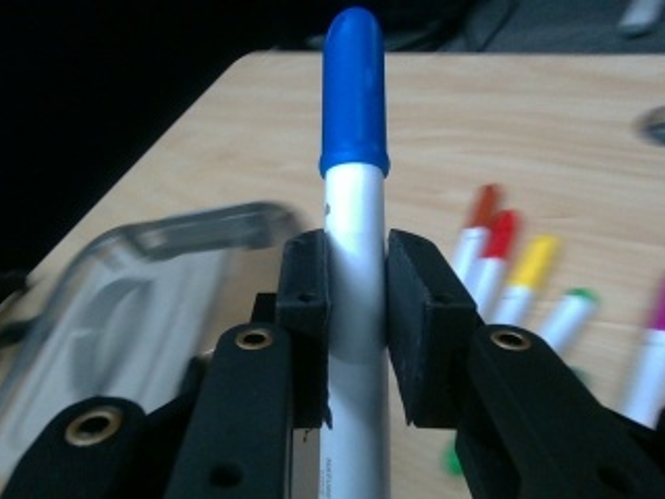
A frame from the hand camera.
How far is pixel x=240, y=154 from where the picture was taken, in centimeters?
52.0

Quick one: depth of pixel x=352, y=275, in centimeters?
9.4

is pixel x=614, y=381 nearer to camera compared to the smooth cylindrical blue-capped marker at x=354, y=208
no

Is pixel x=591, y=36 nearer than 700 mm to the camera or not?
no

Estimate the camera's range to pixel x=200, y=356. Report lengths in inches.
14.0

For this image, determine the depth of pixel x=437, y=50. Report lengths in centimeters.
148.9

